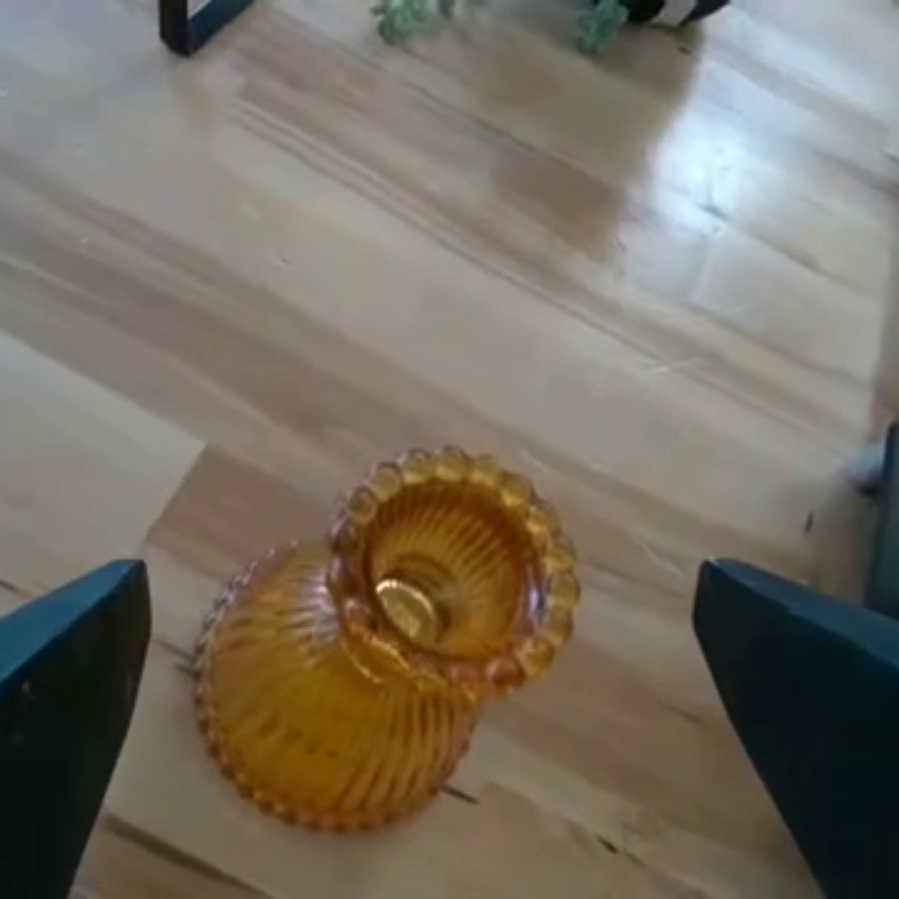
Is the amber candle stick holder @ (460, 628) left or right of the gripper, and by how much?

Something like 0.5 cm to the right.

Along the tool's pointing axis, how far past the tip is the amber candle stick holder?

Around 1.3 cm to go.

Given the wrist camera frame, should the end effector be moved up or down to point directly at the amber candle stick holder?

Shift down.

